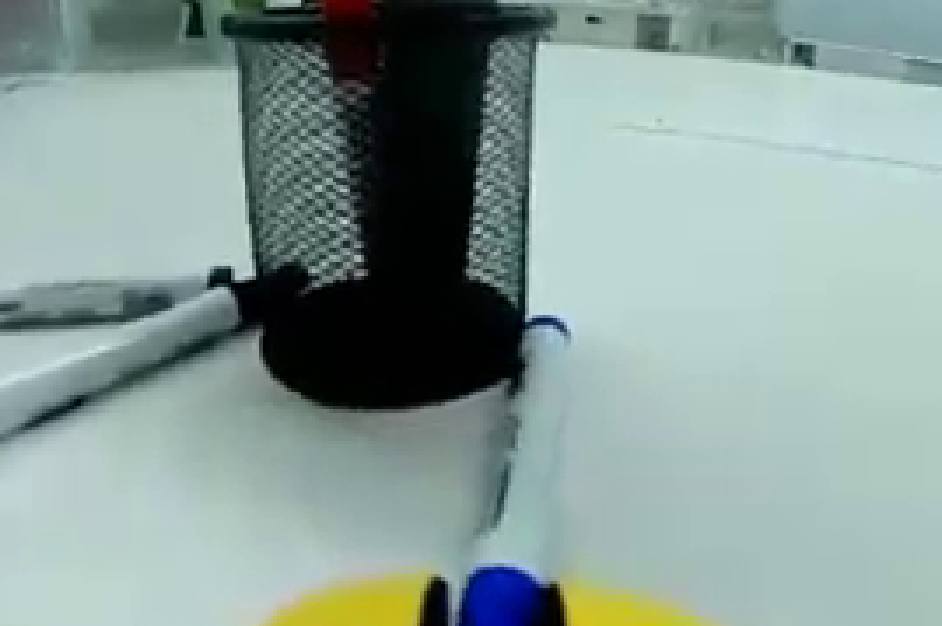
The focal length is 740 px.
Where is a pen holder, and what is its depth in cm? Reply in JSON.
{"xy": [386, 120], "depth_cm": 15.9}
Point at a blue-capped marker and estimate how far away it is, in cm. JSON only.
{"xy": [506, 592], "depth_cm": 10.8}
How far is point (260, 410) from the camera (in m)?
0.181
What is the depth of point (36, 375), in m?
0.164
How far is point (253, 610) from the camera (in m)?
0.117
